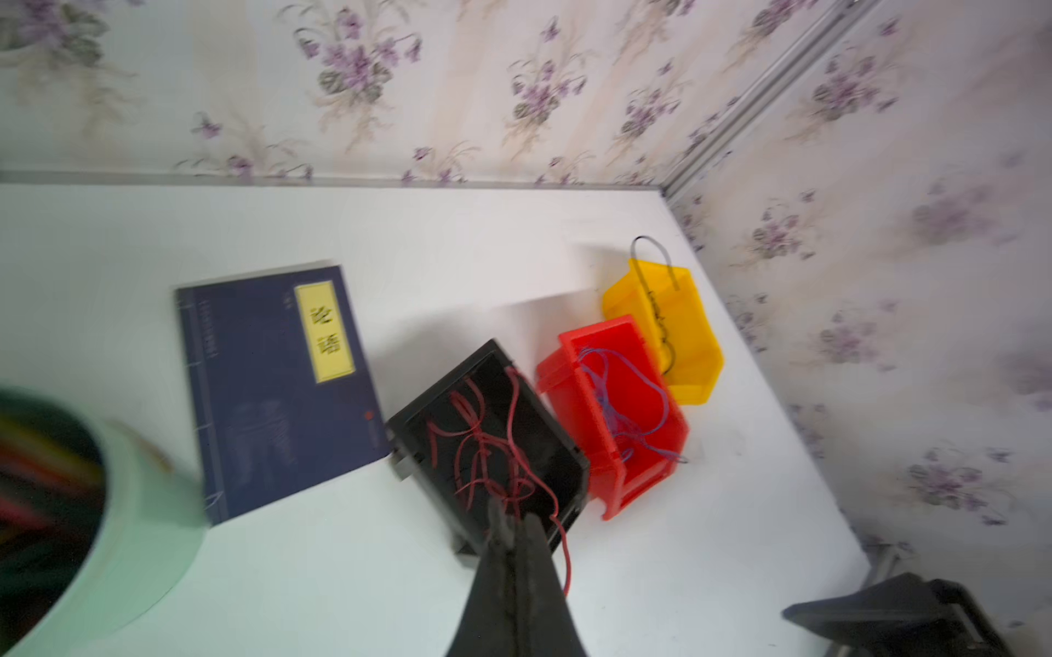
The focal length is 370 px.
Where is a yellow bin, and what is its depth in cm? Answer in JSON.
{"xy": [692, 377], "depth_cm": 52.5}
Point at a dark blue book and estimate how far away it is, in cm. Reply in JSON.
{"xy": [290, 422], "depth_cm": 30.5}
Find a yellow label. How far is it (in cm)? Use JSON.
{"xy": [315, 297], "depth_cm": 35.3}
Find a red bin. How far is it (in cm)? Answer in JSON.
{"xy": [619, 480], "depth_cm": 35.2}
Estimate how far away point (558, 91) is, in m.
0.50
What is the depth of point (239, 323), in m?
0.32
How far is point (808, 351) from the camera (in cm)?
69.1
